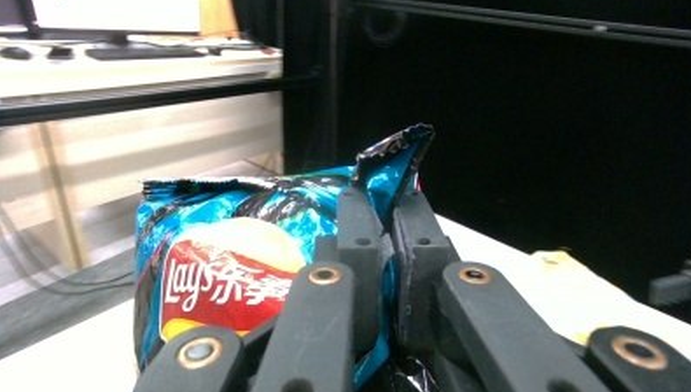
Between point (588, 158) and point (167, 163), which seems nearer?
point (588, 158)

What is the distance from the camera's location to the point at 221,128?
175.5 cm

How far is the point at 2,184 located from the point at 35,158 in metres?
0.115

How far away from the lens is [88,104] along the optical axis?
35.06 inches

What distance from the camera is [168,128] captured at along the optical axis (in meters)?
1.529

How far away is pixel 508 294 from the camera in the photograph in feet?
0.220

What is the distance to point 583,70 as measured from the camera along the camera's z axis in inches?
44.32

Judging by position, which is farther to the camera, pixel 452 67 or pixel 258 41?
pixel 258 41

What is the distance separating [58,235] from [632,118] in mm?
1905

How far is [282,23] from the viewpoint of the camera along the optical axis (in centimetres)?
132.3

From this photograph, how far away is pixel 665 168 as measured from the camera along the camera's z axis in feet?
3.517

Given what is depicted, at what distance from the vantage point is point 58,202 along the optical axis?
4.236 feet

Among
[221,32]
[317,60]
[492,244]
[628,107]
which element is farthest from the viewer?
[221,32]

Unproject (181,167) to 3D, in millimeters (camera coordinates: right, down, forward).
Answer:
(-719, -126, 1650)

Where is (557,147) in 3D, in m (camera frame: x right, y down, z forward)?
(0.686, -0.156, 1.230)

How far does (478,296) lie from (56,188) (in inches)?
61.78

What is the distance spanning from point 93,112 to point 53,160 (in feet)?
1.594
